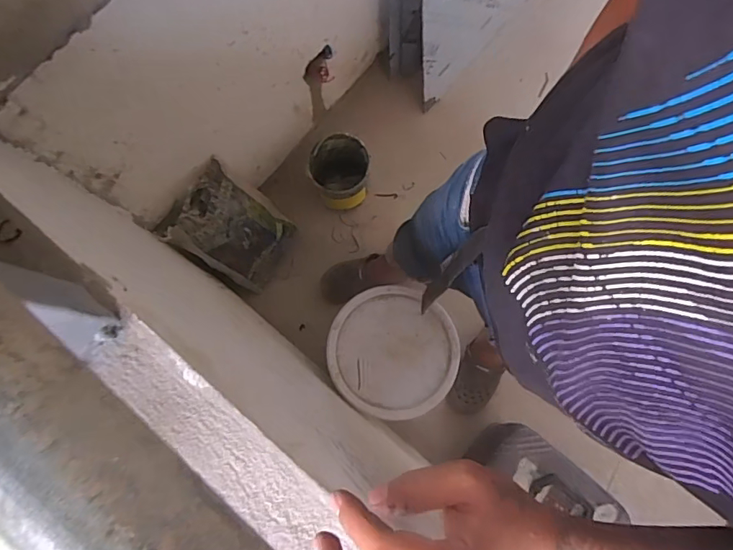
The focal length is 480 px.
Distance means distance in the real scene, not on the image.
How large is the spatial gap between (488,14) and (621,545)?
4.687ft

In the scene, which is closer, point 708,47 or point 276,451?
point 708,47

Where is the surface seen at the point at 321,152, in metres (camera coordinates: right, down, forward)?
(-0.127, -0.346, 1.351)

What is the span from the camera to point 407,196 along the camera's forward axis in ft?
4.76

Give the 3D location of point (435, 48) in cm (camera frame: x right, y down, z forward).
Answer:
(18.6, -60.5, 128.2)

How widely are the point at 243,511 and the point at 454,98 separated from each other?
1372 millimetres

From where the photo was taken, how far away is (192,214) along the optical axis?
3.638 ft

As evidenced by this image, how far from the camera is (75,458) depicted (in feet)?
0.44

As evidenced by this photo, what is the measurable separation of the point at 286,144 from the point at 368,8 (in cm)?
42.8

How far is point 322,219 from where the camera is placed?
4.679 feet

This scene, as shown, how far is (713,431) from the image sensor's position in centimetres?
26.9

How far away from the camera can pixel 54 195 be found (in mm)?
1103

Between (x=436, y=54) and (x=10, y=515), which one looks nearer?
(x=10, y=515)

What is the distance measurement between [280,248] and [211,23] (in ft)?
2.16

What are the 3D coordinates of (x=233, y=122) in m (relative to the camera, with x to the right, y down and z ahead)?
(-0.313, -0.359, 1.130)

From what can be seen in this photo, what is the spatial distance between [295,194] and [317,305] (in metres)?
0.34

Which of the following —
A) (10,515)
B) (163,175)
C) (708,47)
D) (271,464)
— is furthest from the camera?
(163,175)

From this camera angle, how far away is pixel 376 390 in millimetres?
1051

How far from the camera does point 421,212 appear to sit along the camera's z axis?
2.519 ft

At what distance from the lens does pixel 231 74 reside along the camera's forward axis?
1.01m

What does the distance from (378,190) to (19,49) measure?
0.99 m

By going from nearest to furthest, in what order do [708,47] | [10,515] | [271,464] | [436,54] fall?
[10,515]
[708,47]
[271,464]
[436,54]

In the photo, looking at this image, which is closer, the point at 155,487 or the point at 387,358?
the point at 155,487
